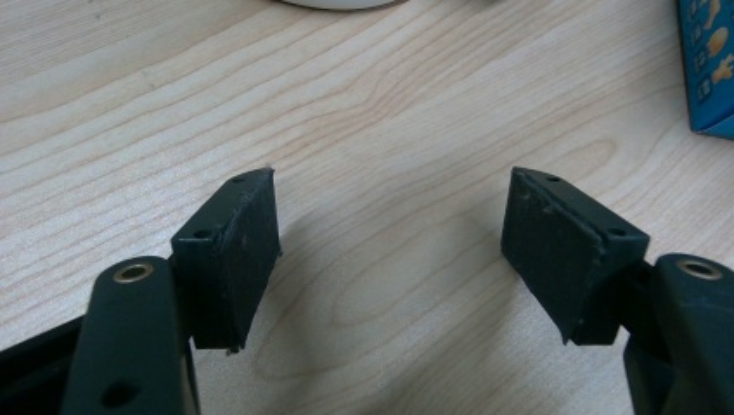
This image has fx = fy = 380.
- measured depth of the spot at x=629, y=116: 0.13 m
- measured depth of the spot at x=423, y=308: 0.10 m
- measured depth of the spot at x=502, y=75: 0.13 m
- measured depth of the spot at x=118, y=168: 0.12 m
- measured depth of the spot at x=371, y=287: 0.10 m
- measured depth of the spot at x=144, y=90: 0.13 m
